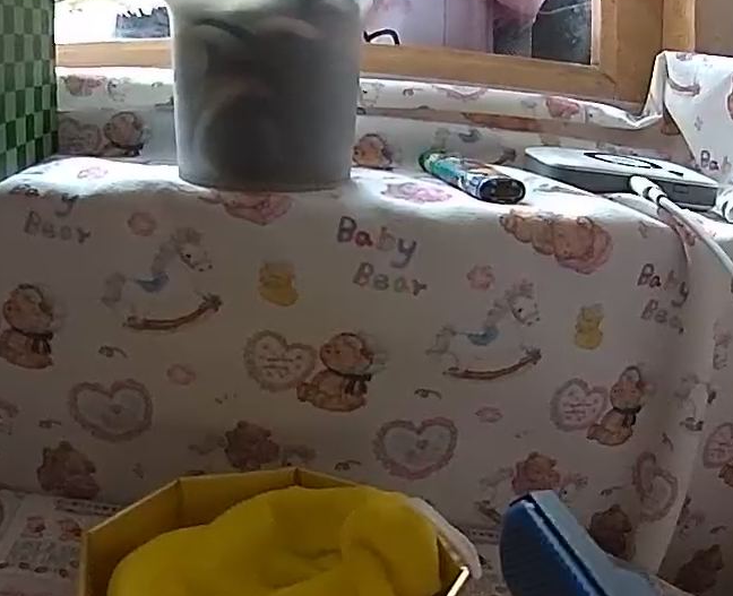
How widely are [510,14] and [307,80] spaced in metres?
0.265

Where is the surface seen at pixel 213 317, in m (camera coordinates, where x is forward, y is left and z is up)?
(0.273, 0.061, -0.008)

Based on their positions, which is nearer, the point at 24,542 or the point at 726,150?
the point at 24,542

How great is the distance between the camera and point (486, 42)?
1.530 ft

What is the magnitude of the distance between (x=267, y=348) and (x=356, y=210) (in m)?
0.067

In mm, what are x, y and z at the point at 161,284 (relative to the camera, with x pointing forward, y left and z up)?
(265, 81, 5)

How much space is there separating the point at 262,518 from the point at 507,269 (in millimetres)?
135

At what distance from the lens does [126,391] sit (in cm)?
27.6

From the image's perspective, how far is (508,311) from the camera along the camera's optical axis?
0.276m

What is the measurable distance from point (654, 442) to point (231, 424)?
0.638 feet

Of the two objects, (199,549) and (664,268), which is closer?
(199,549)

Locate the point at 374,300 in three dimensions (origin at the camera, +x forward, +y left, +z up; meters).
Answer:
(0.271, -0.003, -0.001)

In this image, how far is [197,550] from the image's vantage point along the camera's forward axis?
0.777 feet

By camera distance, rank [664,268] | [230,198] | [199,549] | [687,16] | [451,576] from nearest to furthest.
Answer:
[451,576] < [199,549] < [230,198] < [664,268] < [687,16]

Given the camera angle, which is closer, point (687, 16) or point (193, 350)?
point (193, 350)

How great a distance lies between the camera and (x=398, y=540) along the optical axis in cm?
22.1

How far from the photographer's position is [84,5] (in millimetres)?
321

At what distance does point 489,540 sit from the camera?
0.304m

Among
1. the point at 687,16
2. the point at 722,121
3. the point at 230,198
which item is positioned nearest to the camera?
the point at 230,198

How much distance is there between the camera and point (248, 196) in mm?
265

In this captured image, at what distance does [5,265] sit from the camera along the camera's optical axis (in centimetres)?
25.4

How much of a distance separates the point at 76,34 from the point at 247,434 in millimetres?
261

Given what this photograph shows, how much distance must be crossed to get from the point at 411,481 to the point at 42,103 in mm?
258
